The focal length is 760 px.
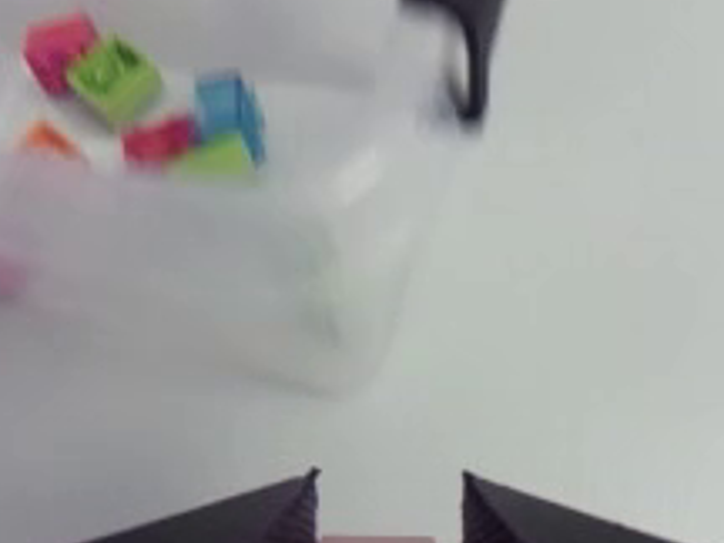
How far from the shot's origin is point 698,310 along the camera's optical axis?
26.8 centimetres

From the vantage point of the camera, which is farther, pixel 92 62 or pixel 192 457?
pixel 92 62

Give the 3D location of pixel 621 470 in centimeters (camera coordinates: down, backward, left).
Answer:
(6.9, -24.6, -8.9)

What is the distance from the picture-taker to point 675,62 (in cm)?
32.0

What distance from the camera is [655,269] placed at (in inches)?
10.91

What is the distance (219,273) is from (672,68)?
281mm

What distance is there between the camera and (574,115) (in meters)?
0.31

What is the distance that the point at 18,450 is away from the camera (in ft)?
0.90

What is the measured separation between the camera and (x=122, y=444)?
27.0 centimetres

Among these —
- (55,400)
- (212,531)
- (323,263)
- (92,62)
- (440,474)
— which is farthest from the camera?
(92,62)

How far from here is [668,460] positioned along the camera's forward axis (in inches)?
9.66

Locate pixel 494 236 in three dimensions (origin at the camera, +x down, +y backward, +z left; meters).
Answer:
(-0.014, -0.291, -0.051)

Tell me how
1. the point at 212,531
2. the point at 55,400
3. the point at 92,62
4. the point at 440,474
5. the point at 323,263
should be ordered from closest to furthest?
the point at 212,531
the point at 323,263
the point at 440,474
the point at 55,400
the point at 92,62

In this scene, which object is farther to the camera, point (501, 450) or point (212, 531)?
point (501, 450)

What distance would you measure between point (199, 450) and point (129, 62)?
0.578 feet

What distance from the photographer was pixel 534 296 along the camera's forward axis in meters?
0.28

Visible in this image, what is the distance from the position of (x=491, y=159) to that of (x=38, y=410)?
0.683 ft

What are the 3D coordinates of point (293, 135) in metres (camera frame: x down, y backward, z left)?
(-0.058, -0.321, 0.029)

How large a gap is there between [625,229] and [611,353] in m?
0.05

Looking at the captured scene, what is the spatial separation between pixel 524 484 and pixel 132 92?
0.23 m

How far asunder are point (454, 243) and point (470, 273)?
0.047 ft

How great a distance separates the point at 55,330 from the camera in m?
0.29

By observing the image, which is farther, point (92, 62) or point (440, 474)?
point (92, 62)
